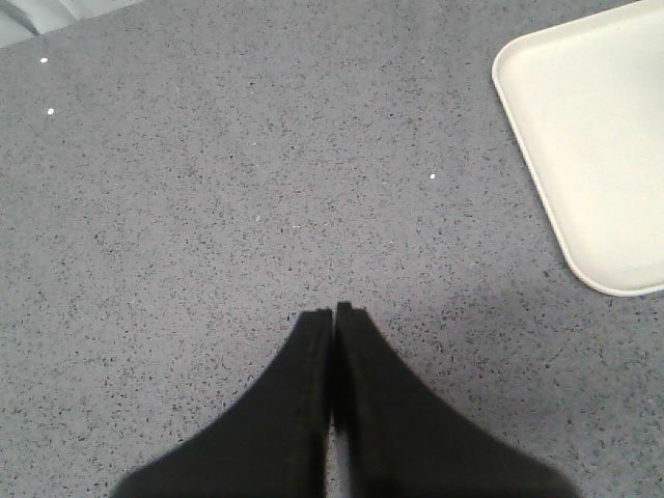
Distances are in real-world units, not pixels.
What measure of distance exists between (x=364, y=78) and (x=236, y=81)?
12.5 centimetres

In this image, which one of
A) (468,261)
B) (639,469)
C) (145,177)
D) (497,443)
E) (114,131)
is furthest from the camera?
(114,131)

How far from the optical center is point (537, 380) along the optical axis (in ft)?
1.054

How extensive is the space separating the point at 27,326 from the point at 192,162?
0.193 metres

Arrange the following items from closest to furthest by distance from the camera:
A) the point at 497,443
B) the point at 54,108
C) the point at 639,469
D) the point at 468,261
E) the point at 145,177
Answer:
the point at 497,443 < the point at 639,469 < the point at 468,261 < the point at 145,177 < the point at 54,108

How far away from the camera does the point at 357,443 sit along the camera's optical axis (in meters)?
0.073

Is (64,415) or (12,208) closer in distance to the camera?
(64,415)

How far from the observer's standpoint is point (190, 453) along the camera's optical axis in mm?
64

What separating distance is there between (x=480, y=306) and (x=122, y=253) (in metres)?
0.294

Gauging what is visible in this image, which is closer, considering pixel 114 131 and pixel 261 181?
pixel 261 181

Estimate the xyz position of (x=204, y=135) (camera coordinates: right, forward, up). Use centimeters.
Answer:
(-11.7, 46.7, 8.3)

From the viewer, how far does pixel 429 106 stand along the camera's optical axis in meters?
0.424

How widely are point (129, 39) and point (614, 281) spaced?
50.9 centimetres

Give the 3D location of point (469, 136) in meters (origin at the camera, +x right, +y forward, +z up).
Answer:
(0.108, 0.403, 0.071)

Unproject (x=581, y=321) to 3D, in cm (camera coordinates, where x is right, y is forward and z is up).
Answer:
(16.0, 32.9, -6.1)

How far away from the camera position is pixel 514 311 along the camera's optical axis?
1.120 ft

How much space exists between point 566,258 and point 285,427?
30.9 cm

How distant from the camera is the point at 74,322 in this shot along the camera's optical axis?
41.8cm

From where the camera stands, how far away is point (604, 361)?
1.040 ft

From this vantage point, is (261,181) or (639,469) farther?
(261,181)

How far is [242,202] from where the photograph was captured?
427 mm

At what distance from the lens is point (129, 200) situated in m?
0.456

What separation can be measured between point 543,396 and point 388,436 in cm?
28.8
